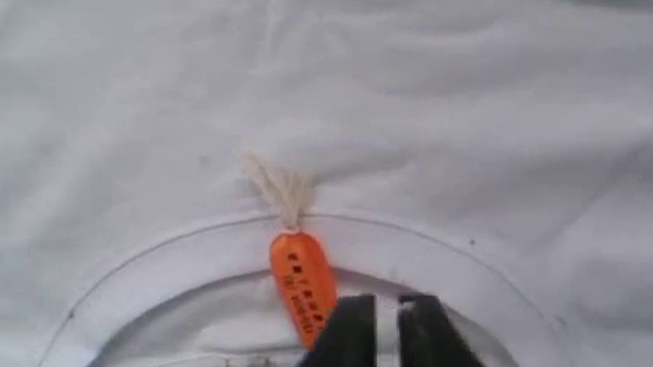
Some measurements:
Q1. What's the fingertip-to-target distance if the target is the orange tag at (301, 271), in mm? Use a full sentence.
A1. The Euclidean distance from the gripper fingertips to the orange tag at (301, 271) is 115 mm.

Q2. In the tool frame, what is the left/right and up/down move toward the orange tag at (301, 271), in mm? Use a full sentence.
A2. To center the orange tag at (301, 271) on the tool axis, the gripper moves 28 mm left and 43 mm down.

